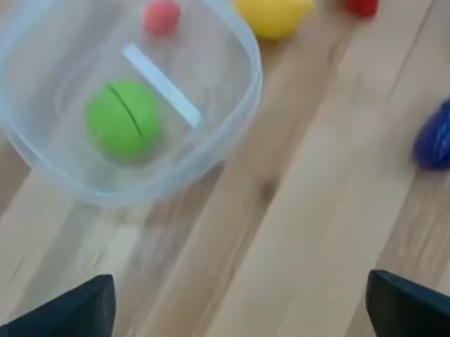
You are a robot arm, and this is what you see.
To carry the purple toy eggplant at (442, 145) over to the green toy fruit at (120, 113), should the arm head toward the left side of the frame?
yes

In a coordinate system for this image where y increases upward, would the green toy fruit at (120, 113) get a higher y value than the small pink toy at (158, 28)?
no

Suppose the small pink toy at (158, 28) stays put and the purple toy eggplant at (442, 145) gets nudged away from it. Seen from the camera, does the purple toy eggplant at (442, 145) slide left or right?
right

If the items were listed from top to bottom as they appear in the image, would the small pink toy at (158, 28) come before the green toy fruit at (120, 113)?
yes

